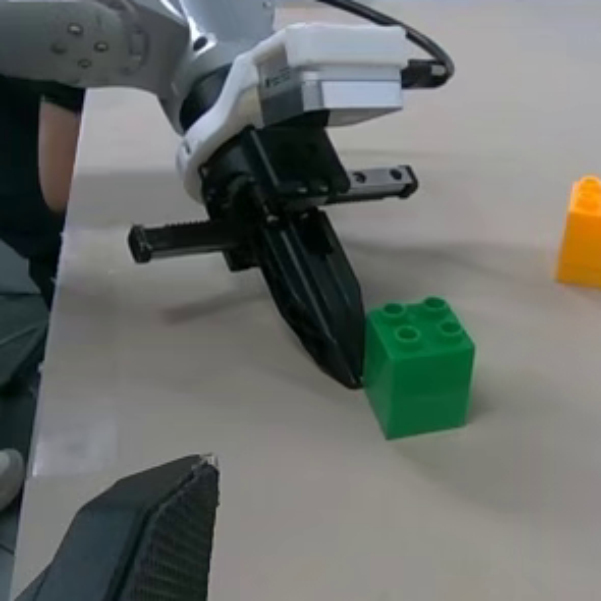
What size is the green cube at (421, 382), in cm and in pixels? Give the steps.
Actual size ≈ 4.8 cm
Edge pixels: (409, 301), (429, 432)
Apparent size = sqrt((429 - 409)^2 + (432 - 301)^2) = 133 px
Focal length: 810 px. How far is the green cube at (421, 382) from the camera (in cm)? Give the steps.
Depth = focal length * actual size / apparent size = 810 * 4.8 / 133 = 29.2 cm
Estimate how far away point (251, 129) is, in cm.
29.9
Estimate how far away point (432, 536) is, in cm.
25.5
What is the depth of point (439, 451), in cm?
28.5
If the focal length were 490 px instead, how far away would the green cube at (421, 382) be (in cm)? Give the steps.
Depth = focal length * actual size / apparent size = 490 * 4.8 / 133 = 17.7 cm
